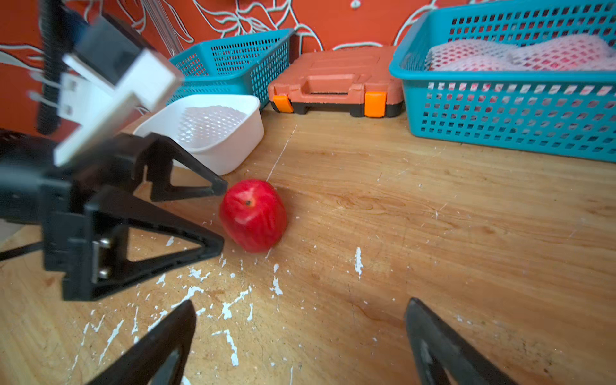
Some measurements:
Prompt: Can I get the width of the apple near [251, 211] (millimeters)? Answer in JSON.
Response: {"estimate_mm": 74}

Prompt: Along the viewing direction, how far away is the apple near [251, 211] (millimeters)? Answer in JSON.
Response: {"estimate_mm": 215}

